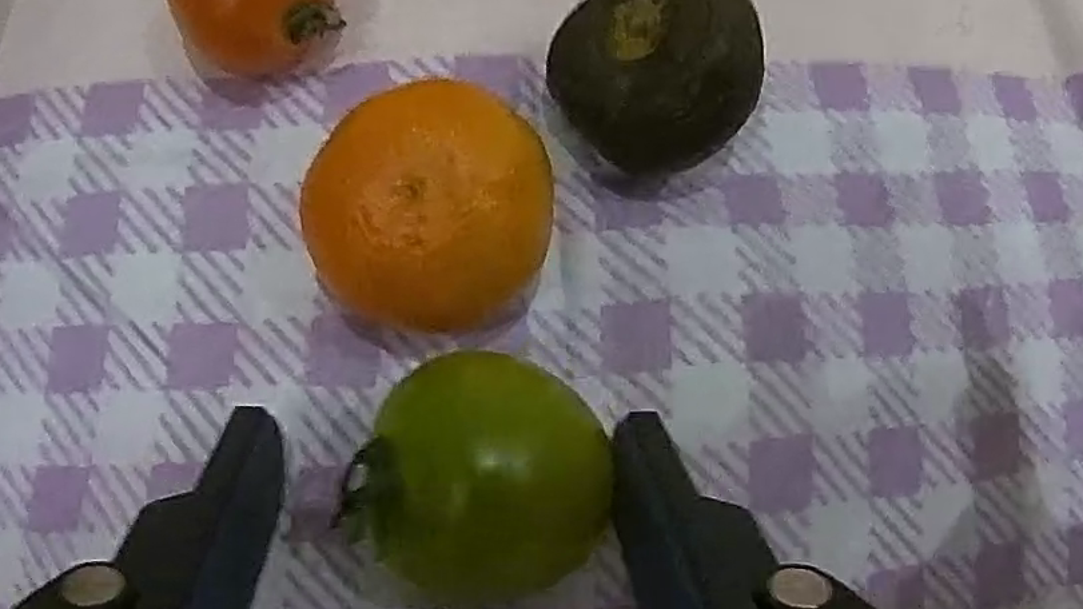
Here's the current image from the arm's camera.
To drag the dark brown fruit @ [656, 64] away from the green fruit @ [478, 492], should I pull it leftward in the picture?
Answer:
no
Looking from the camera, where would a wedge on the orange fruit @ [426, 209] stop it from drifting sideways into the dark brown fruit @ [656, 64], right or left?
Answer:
right
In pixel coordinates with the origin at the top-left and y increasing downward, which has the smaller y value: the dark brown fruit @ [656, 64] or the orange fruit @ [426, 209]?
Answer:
the dark brown fruit
